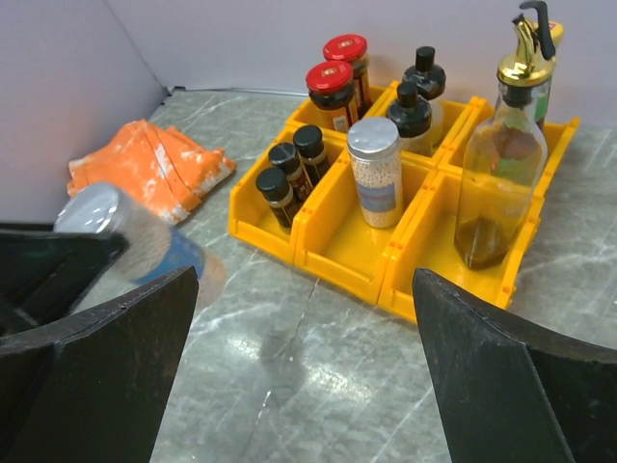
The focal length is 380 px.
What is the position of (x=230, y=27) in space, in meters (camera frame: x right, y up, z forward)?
(-0.153, 0.365, 0.680)

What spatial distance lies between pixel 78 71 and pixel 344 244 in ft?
2.016

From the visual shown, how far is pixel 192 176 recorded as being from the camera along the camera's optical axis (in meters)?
0.613

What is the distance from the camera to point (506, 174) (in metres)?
0.330

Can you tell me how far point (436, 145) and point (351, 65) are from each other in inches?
6.56

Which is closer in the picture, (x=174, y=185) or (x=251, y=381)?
(x=251, y=381)

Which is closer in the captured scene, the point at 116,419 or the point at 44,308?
the point at 116,419

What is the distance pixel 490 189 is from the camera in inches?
13.82

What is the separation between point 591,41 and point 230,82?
0.625m

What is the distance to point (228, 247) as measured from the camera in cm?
57.3

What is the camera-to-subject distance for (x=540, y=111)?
0.392 meters

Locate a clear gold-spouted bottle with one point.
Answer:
(501, 174)

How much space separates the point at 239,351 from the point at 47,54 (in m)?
0.621

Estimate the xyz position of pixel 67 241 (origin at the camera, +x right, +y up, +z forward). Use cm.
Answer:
(-15.7, -0.8, 23.9)

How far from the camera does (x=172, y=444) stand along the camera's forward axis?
436mm

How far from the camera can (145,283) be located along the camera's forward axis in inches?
12.15

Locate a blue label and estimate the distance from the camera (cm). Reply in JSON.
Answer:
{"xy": [181, 255], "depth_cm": 32.5}

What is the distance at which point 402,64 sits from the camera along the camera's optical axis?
598 mm

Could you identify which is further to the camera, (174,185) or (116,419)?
(174,185)
